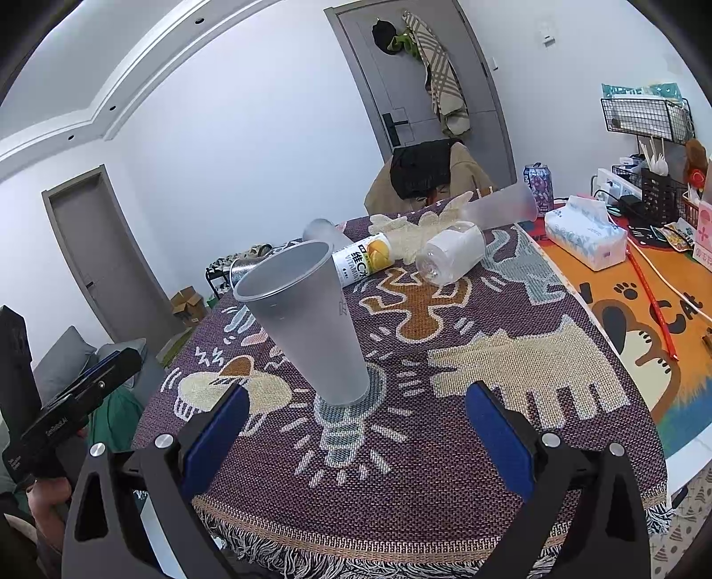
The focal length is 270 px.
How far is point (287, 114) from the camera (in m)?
1.505
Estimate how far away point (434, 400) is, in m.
0.234
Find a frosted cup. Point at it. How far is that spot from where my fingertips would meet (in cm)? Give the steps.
Where the fingertips would meet: pixel (358, 380), depth ≈ 12.9 cm
Frosted cup: pixel (293, 292), depth ≈ 17.8 cm
Ahead = object depth - fingertip depth = 17.8 - 12.9 = 4.9 cm
Right of the fingertips ≈ -4.3 cm
Down from the fingertips ≈ -4.5 cm
Total distance = √(ahead² + right² + down²) = √(4.9² + (-4.3)² + (-4.5)²) = 7.9 cm
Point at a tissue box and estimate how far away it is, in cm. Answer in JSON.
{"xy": [579, 228], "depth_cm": 29.9}
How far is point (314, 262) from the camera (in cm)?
23.1
